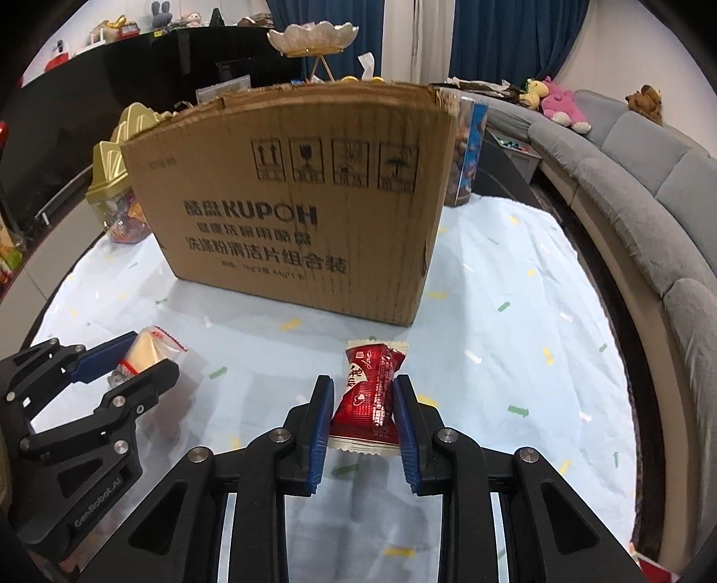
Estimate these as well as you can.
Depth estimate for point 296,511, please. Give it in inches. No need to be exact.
5 inches
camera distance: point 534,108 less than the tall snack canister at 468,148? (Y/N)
N
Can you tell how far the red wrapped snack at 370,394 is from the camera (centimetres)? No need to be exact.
11 centimetres
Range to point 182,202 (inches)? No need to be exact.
6 inches
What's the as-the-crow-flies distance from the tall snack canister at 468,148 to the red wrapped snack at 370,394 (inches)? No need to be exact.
12 inches
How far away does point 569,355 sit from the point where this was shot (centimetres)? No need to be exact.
18 centimetres
